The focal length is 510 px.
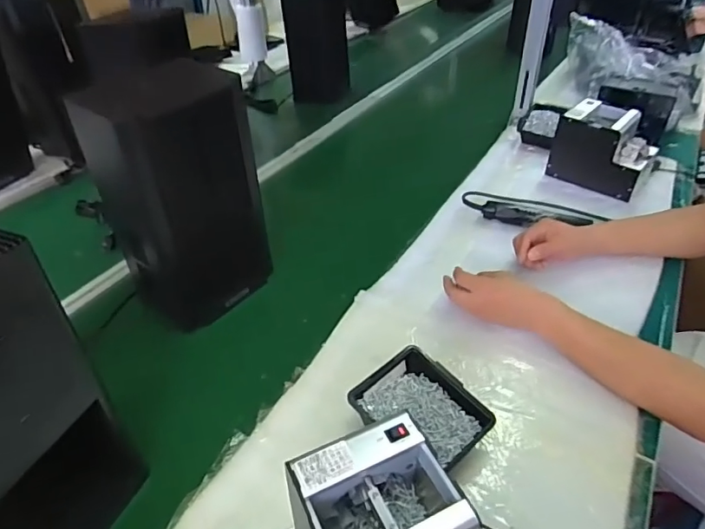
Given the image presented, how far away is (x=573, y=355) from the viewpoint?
715mm

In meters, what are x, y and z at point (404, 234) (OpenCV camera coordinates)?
(0.113, -0.065, 1.112)

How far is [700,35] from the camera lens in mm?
1811

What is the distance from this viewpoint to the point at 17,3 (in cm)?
110.9

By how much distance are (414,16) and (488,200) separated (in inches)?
79.98

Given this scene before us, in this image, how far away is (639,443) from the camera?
63.0 centimetres

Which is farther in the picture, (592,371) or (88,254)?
(88,254)

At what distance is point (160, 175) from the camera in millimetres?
646

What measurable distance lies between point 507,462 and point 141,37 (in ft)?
3.40

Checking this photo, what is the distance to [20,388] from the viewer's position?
423 millimetres

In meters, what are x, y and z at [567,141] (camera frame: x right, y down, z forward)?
(0.464, -0.265, 1.103)

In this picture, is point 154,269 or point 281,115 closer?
point 154,269

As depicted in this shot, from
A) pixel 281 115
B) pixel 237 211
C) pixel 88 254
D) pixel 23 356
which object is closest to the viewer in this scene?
pixel 23 356

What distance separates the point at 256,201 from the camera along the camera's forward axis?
80.8 centimetres

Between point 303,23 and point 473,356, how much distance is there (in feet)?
3.90

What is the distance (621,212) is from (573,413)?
58.3 centimetres

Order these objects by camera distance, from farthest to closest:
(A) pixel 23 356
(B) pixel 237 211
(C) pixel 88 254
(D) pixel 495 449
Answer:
(C) pixel 88 254 > (B) pixel 237 211 > (D) pixel 495 449 > (A) pixel 23 356

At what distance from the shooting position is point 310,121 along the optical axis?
168.4cm

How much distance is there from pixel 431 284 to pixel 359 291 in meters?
0.12

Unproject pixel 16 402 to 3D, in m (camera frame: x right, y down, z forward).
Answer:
(-0.274, 0.113, 0.420)

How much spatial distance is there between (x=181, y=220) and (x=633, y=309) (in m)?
0.76

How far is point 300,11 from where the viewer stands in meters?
1.49

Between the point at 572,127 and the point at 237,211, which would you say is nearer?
the point at 237,211
